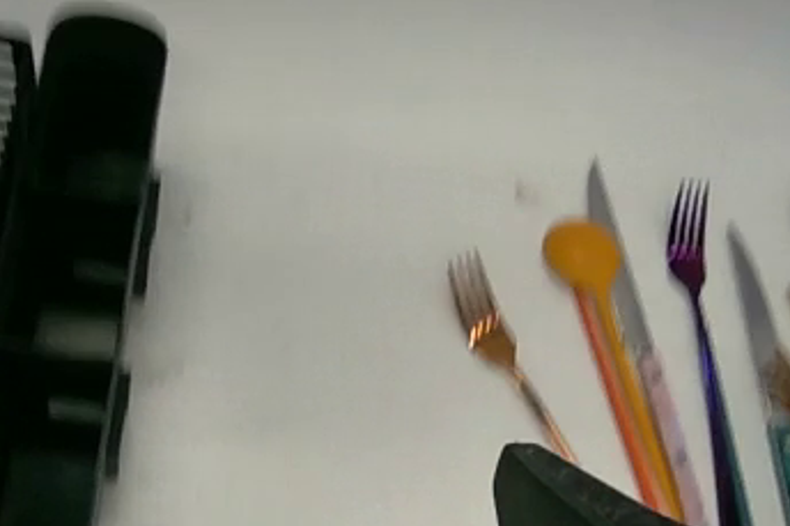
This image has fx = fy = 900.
After a 10 cm push forward along its pointing axis, is the end effector still shy of the knife at [781, 428]? Reply YES or NO. YES
How far apart are the fingertips and the copper fork at [492, 341]? 34.1 cm, roughly.
How far do I shift left or right to line up with the knife at [781, 428]? Should be 27.8 cm to the right.
